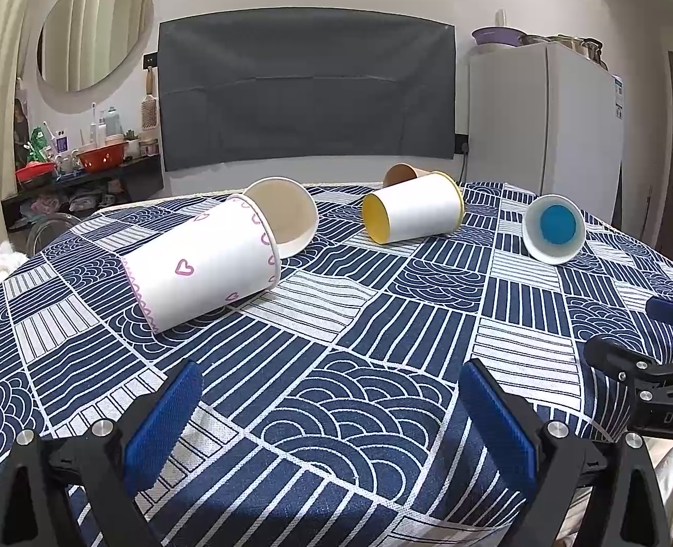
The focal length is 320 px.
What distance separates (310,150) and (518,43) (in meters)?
0.902

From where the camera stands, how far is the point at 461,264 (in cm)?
28.2

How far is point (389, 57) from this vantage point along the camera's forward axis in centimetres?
99.8

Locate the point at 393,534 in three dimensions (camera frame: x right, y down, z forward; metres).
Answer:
(0.021, 0.092, 0.083)

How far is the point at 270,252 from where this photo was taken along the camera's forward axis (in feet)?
0.644

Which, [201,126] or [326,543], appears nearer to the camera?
[326,543]

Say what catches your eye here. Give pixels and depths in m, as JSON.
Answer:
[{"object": "heart-print cup", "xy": [201, 267], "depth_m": 0.172}, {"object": "table", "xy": [382, 349], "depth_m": 0.175}]

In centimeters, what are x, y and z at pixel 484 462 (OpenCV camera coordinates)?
(6.2, 7.9, 10.5)

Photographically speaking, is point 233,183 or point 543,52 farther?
point 233,183

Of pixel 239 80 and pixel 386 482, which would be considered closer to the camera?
pixel 386 482

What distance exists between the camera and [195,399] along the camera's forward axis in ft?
0.339

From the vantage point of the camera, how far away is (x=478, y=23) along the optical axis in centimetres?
97.6

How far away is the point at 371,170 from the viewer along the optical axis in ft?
3.896

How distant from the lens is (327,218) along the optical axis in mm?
404

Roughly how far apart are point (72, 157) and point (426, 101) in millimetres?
1404

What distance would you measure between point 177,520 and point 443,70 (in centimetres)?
143.3

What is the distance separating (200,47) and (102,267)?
104.0 centimetres

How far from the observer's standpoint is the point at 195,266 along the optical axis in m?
0.170
